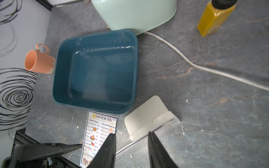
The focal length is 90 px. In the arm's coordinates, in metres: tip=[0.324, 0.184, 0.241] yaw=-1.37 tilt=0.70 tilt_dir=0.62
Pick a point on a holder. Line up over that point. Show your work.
Holder: at (147, 117)
Spot straight below the gripper: (137, 131)
Offset right in the image: about -0.024 m (measured in the arm's xy plane; from this camera angle, the point appears right of the landing spot)
Offset up in the image: about -0.018 m (measured in the arm's xy plane; from this camera angle, the point appears above the landing spot)
Image right, in the arm's axes = (cos(yaw), sin(yaw)) = (cos(-1.37), sin(-1.37)) = (0.199, -0.980)
Image up, in the arm's axes = (-sin(yaw), cos(yaw)) = (0.980, 0.199)
Move = offset right * image right + offset up * image up = -0.024 * (0.199, -0.980) + (-0.018) * (0.980, 0.199) = (-0.022, 0.020) m
New position = tip + move = (0.324, 0.184) + (-0.022, 0.020) = (0.302, 0.204) m
Length of the move = sqrt((-0.022)^2 + 0.020^2) = 0.030 m
Lined up before moving (within 0.02 m)? 0.030 >= 0.02, so no
